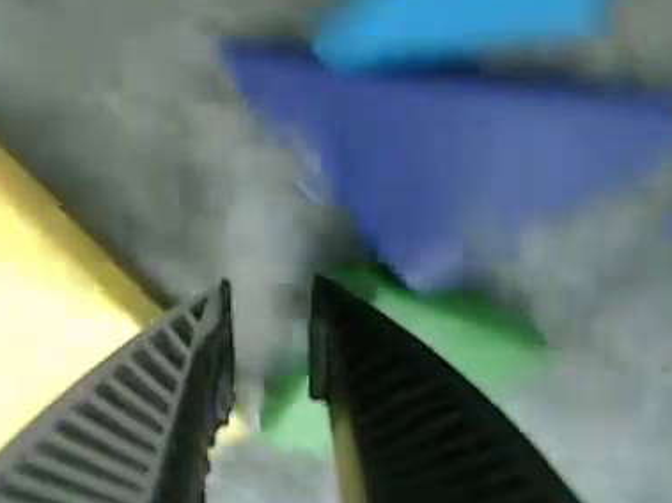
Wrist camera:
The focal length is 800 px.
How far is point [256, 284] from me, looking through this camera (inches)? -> roughly 5.3 inches
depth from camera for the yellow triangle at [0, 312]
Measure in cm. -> roughly 12.1 centimetres
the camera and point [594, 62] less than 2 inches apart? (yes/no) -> no
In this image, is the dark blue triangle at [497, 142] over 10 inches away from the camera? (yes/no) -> no
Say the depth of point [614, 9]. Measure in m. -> roughly 0.116 metres
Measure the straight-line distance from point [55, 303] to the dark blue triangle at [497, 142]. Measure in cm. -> roughly 7.0 centimetres
